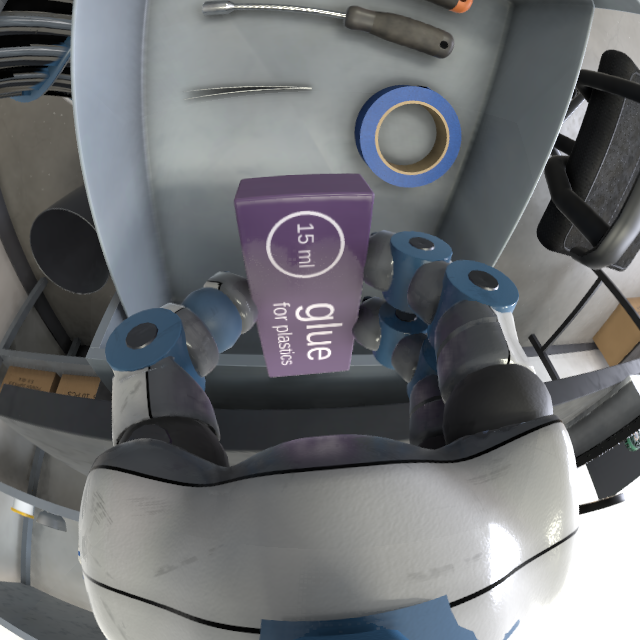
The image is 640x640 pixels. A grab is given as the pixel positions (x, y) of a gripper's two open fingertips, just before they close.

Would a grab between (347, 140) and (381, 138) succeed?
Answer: Yes

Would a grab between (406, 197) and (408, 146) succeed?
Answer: Yes

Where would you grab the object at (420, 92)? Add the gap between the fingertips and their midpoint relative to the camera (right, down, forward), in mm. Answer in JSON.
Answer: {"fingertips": [[417, 116], [436, 84]], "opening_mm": 43, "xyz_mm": [110, -225, 225]}

